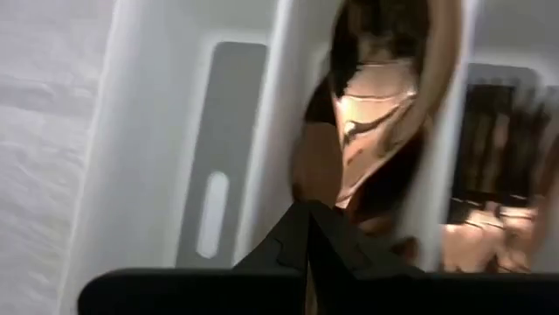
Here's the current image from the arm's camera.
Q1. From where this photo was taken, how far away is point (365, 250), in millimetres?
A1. 65 millimetres

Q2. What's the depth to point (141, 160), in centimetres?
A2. 14.7 centimetres

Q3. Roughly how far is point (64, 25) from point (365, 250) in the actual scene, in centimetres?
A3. 20.1 centimetres

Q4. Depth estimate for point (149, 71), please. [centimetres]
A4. 15.0 centimetres

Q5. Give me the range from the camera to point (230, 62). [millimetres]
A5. 140 millimetres

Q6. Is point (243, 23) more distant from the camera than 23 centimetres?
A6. Nope

